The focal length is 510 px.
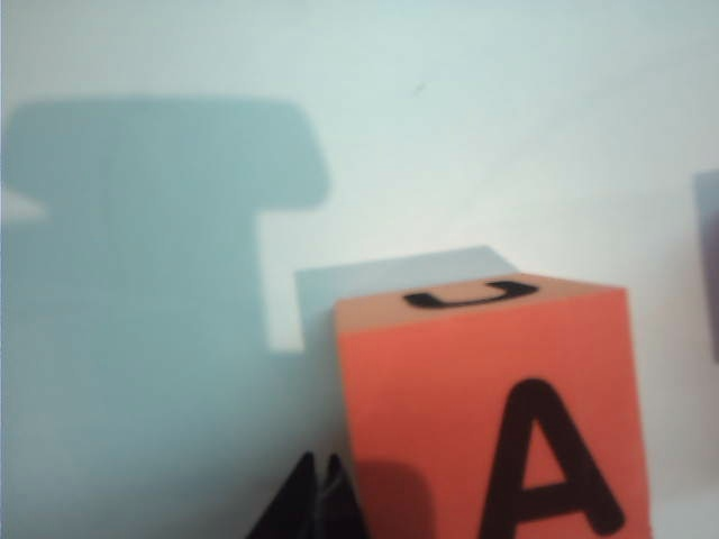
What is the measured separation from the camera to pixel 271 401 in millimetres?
139

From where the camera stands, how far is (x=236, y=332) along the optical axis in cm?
13.7

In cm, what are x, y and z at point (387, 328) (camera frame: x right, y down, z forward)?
(0.3, 0.9, 8.1)

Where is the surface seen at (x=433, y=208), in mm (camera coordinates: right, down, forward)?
(17, -17, 134)

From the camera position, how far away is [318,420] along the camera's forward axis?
13.9 centimetres

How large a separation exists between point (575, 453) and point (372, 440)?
0.034 metres

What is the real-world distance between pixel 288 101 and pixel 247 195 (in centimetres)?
2.7

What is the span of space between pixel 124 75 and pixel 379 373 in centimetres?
10.6

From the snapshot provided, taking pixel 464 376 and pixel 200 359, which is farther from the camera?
pixel 200 359

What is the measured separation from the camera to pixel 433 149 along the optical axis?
0.436 ft

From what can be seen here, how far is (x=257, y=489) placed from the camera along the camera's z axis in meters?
0.140

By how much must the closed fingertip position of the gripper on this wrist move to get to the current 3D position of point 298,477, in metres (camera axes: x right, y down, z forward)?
(-0.003, -0.003, -0.008)

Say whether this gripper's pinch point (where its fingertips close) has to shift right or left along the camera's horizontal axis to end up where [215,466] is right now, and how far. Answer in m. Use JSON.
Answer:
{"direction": "left", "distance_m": 0.033}

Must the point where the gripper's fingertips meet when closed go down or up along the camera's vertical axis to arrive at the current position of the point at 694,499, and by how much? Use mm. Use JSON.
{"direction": "down", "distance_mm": 25}

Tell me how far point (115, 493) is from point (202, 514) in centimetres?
2.5

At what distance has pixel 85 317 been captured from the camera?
0.451ft

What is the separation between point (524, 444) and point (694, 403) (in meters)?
0.083

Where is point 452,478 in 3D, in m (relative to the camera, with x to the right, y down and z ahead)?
(0.013, 0.033, 0.082)

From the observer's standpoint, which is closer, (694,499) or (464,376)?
(464,376)

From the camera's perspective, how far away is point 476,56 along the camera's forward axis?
131 millimetres

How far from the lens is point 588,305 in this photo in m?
0.084

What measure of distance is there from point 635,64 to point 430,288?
0.077 metres

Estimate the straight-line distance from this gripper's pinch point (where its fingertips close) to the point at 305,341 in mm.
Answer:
47

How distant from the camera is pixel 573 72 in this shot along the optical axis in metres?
0.131
